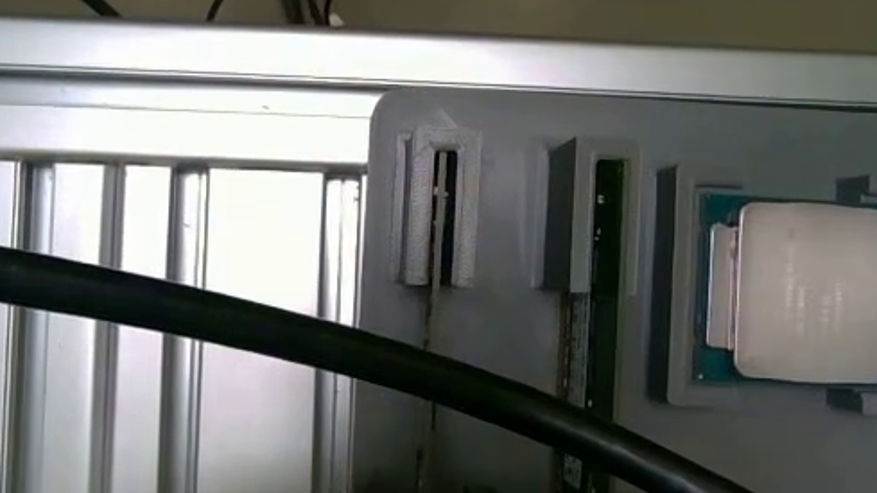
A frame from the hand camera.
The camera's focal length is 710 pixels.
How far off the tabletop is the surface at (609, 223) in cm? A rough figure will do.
Its height is 3 cm.

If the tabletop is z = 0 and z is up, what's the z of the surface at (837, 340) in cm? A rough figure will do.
It's 3 cm up.

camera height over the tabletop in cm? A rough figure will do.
The camera is at 19 cm.

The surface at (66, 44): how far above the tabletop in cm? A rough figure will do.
It's 0 cm up.

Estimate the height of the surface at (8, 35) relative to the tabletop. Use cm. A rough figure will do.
It's 0 cm up.

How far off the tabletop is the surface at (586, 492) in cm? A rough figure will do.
It's 3 cm up.

